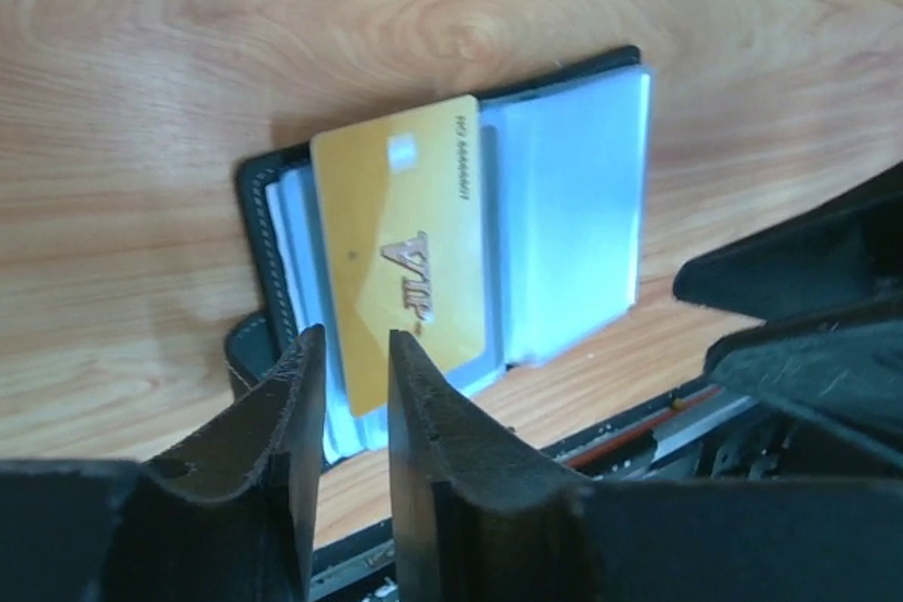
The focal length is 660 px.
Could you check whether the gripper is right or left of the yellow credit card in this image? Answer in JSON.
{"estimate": "left"}
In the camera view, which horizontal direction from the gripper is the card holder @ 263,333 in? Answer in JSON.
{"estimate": "left"}
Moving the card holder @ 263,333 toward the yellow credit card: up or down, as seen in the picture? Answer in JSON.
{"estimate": "up"}
